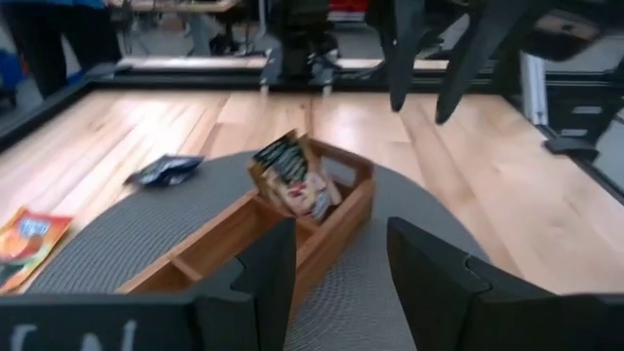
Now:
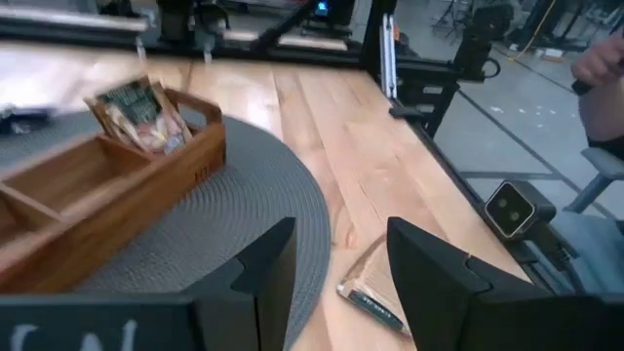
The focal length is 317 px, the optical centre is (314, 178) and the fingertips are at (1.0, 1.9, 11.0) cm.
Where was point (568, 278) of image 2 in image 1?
out of view
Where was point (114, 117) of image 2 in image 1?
[269, 179]
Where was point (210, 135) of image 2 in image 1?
[363, 195]
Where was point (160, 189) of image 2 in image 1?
[318, 261]
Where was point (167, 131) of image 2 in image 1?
[315, 188]
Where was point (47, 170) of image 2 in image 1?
[210, 238]
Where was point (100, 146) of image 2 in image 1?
[254, 207]
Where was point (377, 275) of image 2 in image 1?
out of view
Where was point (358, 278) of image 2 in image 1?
out of view
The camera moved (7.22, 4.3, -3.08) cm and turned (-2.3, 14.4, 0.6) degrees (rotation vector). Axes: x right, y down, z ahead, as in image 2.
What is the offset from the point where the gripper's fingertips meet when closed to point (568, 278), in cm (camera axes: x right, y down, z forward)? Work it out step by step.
Same point in image 1: out of view, so can't triangulate
Depth ≈ 26.6 cm
Right of the camera ≈ 21.7 cm
Down from the camera ≈ 8.5 cm
From the fingertips = (right, down, depth) − fingertips = (21.7, 8.5, 26.6) − (1.0, 1.9, 11.0) = (20.7, 6.6, 15.6) cm
Between the fingers? no
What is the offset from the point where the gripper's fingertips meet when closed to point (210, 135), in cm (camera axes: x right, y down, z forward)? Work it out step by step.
Same point in image 1: (363, 195)
Lens distortion: small
Corrected for the turn = (363, 195) rotated by (2.3, -14.4, -0.6) degrees = (283, 182)
Shift in x = 283 − 210 = 73 px
Pixels from centre = 283 − 314 = -31 px
Depth = (focal length × move right − pixels from centre × move ahead) / shift = (317 × 7.22 − (-31) × (-3.08)) / 73 = (2288.74 − 95.48) / 73 = 2193.26 / 73 = 30.0 cm
Right of the camera = (x − centre x) × depth / focal length = (210 − 314) × 30.0 / 317 = -9.8 cm
Down from the camera = (y − centre y) × depth / focal length = (135 − 178) × 30.0 / 317 = -4.1 cm
From the fingertips = (right, down, depth) − fingertips = (-9.8, -4.1, 30.0) − (1.0, 1.9, 11.0) = (-10.8, -6.0, 19.0) cm
Between the fingers? no
